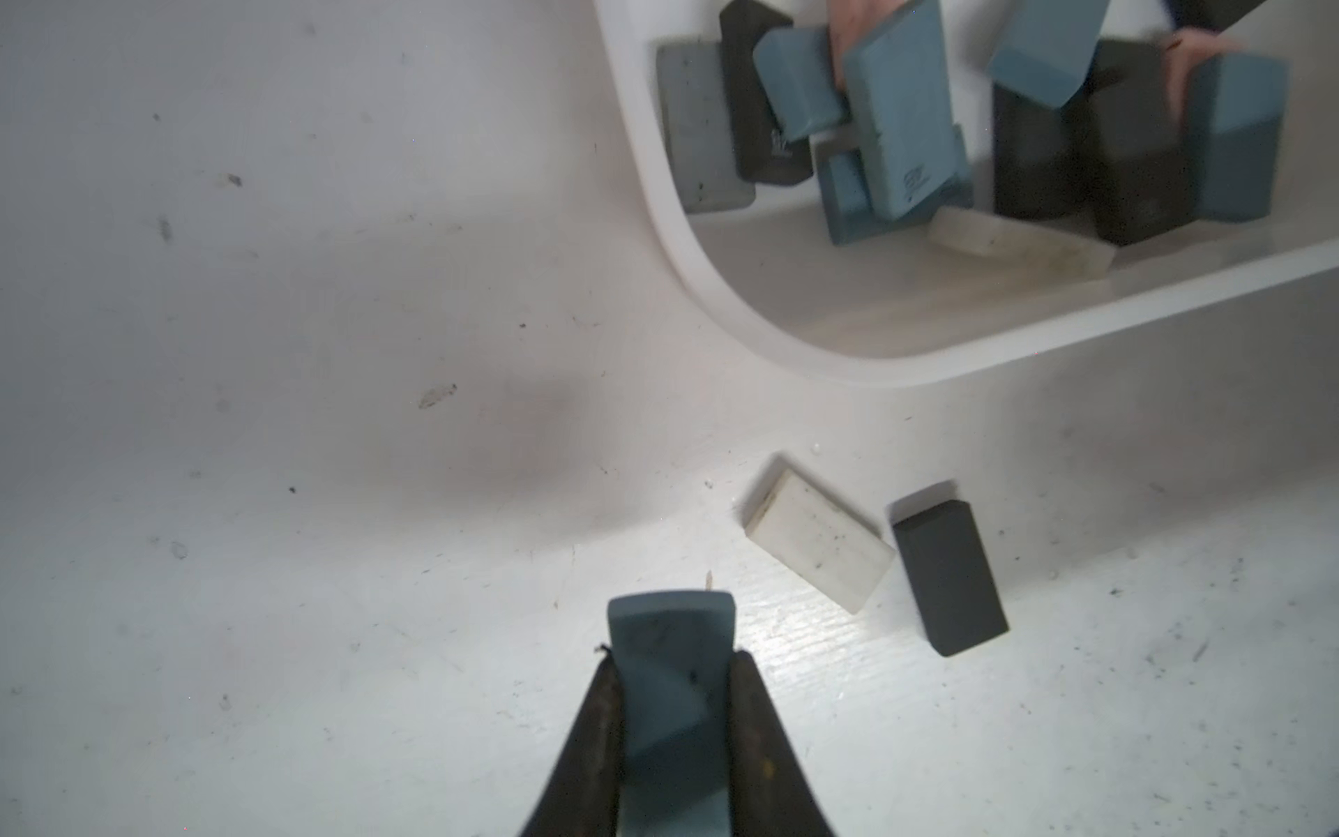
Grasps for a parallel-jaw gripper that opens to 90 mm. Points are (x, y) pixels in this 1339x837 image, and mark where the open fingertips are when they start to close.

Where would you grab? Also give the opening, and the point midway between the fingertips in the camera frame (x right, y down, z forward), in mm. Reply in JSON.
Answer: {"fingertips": [[900, 475], [988, 669]], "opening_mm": 73, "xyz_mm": [96, 53, 162]}

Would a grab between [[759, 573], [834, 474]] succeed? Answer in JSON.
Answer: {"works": true}

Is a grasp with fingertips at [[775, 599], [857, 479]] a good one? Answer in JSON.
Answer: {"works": true}

